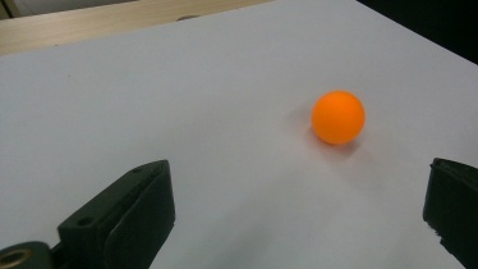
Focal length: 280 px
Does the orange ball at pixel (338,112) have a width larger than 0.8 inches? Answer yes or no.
Yes
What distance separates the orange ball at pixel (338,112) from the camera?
195 millimeters
